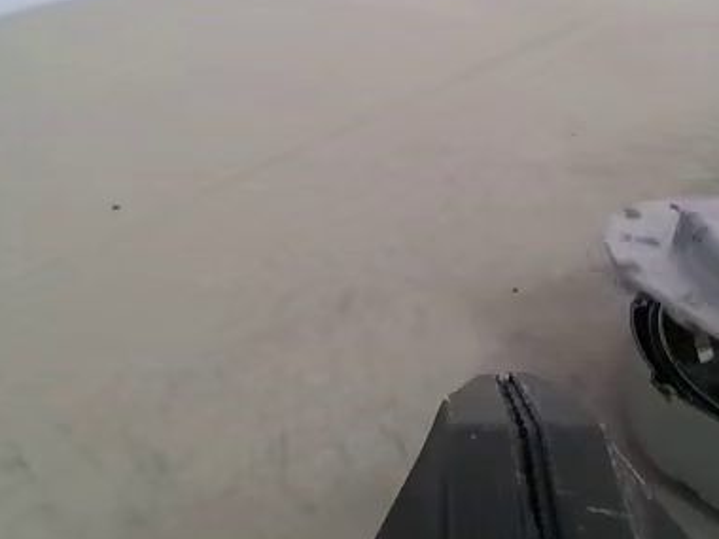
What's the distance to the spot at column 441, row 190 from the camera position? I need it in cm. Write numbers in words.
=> thirty centimetres
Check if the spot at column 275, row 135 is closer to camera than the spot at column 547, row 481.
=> no
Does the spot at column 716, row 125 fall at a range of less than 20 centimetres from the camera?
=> no
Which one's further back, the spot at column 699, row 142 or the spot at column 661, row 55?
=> the spot at column 661, row 55
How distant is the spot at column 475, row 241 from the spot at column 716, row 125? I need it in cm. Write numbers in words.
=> fifteen centimetres
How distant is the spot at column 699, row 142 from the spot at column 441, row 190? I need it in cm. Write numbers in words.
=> twelve centimetres
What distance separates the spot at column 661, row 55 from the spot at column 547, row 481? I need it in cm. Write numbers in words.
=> forty-one centimetres
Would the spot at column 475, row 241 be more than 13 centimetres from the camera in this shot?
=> yes
